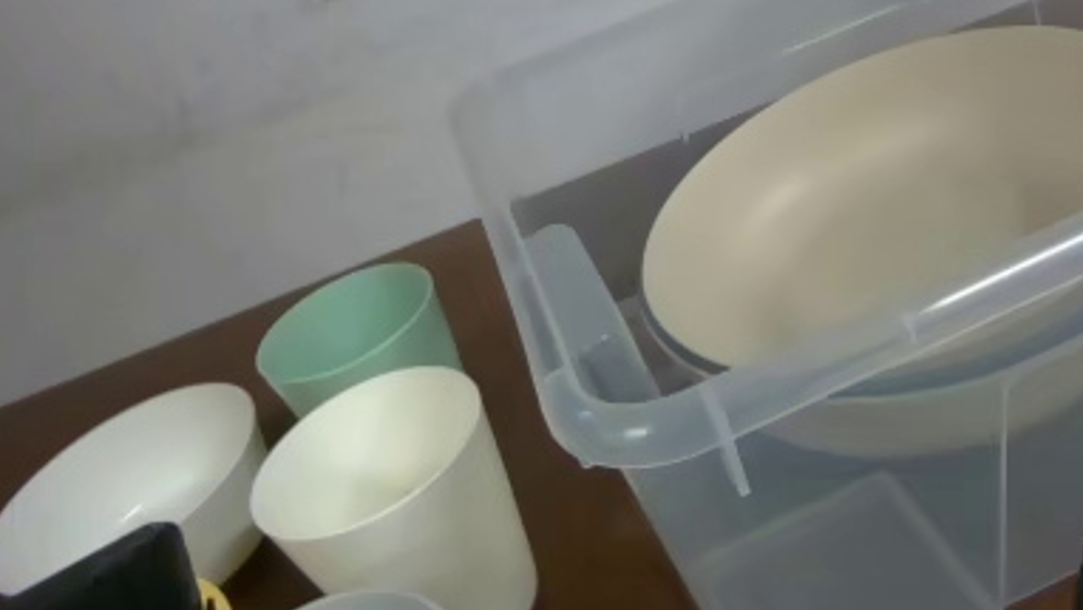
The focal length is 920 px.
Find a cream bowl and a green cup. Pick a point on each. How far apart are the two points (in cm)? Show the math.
Cream bowl: pixel (165, 466), depth ≈ 44.2 cm
Green cup: pixel (327, 330), depth ≈ 40.0 cm
Difference across the image ≈ 11.7 cm
Depth difference = 44.2 − 40.0 = 4.2 cm
Distance = √(difference across the image² + depth difference²) = √(11.7² + 4.2²) = 12.4 cm
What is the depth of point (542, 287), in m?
0.240
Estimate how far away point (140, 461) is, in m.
0.440
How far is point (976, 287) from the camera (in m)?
0.182
